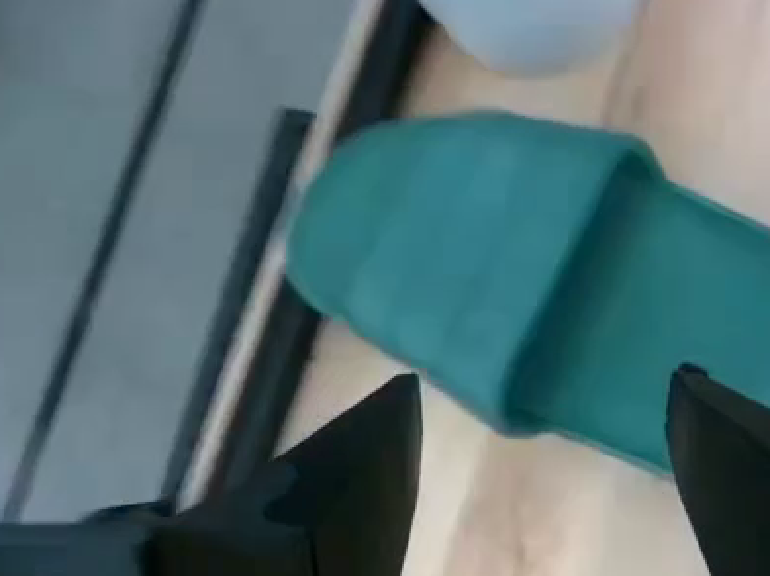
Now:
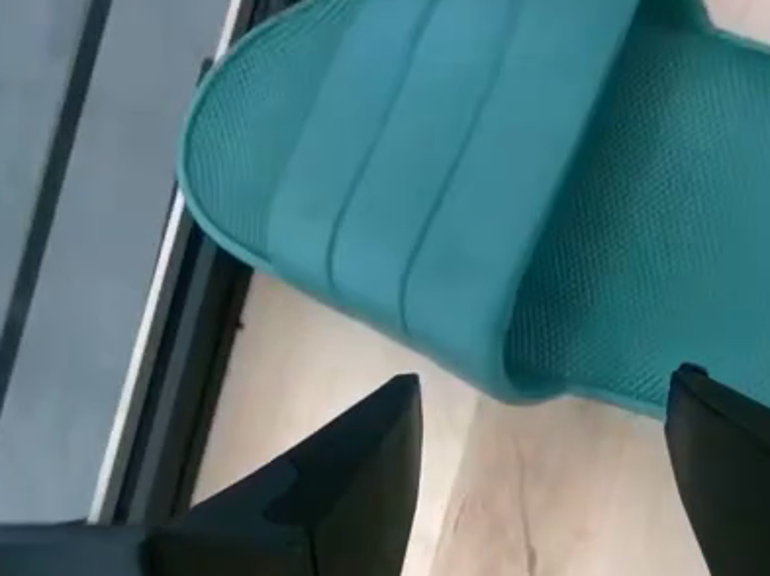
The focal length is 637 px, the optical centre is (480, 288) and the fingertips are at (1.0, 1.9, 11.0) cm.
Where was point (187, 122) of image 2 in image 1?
[292, 212]
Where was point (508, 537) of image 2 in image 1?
[503, 538]
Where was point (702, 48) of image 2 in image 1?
[662, 195]
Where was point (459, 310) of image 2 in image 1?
[476, 372]
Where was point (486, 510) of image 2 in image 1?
[488, 517]
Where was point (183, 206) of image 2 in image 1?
[281, 270]
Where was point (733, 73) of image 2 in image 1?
[682, 215]
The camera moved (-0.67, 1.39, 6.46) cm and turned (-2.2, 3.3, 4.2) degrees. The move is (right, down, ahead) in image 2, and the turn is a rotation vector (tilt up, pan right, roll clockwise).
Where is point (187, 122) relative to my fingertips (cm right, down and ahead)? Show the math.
Match in image 1: (292, 212)
Lens distortion: small
With the camera's turn undone = (292, 212) rotated by (2.2, -3.3, -4.2) degrees = (244, 201)
Disparity in y = 201 − 122 = 79 px
Pixels from centre = 201 − 288 = -87 px
Depth = (focal length × move down − pixels from centre × move ahead) ÷ disparity = (637 × 1.39 − (-87) × 6.46) ÷ 79 = (885.43 − (-562.02)) ÷ 79 = 1447.45 ÷ 79 = 18.3 cm
Right of the camera = (x − centre x) × depth ÷ focal length = (187 − 480) × 18.3 ÷ 637 = -8.4 cm
Down from the camera = (y − centre y) × depth ÷ focal length = (122 − 288) × 18.3 ÷ 637 = -4.8 cm
From the fingertips = (right, down, depth) − fingertips = (-8.4, -4.8, 18.3) − (1.0, 1.9, 11.0) = (-9.4, -6.7, 7.3) cm
Between the fingers? no
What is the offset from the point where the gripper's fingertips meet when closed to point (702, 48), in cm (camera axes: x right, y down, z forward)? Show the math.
Match in image 1: (662, 195)
Lens distortion: small
With the camera's turn undone = (662, 195) rotated by (2.2, -3.3, -4.2) degrees = (616, 160)
Disparity in y = 160 − 48 = 112 px
Pixels from centre = 160 − 288 = -128 px
Depth = (focal length × move down − pixels from centre × move ahead) ÷ disparity = (637 × 1.39 − (-128) × 6.46) ÷ 112 = (885.43 − (-826.88)) ÷ 112 = 1712.31 ÷ 112 = 15.3 cm
Right of the camera = (x − centre x) × depth ÷ focal length = (702 − 480) × 15.3 ÷ 637 = 5.3 cm
Down from the camera = (y − centre y) × depth ÷ focal length = (48 − 288) × 15.3 ÷ 637 = -5.8 cm
From the fingertips = (right, down, depth) − fingertips = (5.3, -5.8, 15.3) − (1.0, 1.9, 11.0) = (4.3, -7.7, 4.3) cm
Between the fingers? no
